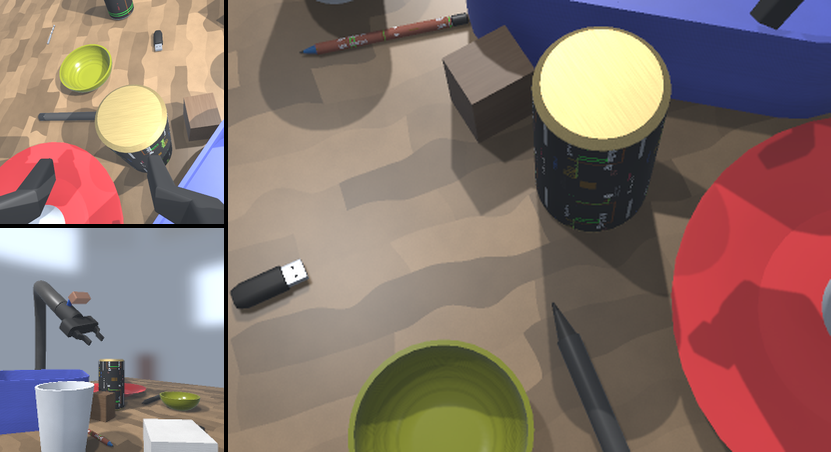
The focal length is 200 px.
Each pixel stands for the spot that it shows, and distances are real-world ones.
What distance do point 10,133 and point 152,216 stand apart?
278mm

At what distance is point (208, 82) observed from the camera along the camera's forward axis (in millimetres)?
292

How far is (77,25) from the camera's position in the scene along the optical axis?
0.439 m

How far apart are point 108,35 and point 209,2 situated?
196mm

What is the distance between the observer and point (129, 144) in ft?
0.530

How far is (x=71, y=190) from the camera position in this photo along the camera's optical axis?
0.930 ft

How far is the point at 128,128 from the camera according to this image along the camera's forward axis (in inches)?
6.60

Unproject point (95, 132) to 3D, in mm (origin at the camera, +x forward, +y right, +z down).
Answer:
(315, -26, 33)

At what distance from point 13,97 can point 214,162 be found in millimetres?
370

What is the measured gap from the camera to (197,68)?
1.007ft

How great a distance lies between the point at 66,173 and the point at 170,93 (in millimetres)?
197

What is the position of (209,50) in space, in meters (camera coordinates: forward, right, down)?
(0.314, 0.159, -0.101)

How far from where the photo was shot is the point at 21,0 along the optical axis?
55.3cm

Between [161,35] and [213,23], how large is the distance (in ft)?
0.296

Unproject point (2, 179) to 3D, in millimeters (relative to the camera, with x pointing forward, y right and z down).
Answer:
(313, -166, 102)

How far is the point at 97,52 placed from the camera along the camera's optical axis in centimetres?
36.1

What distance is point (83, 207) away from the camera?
26.9 cm
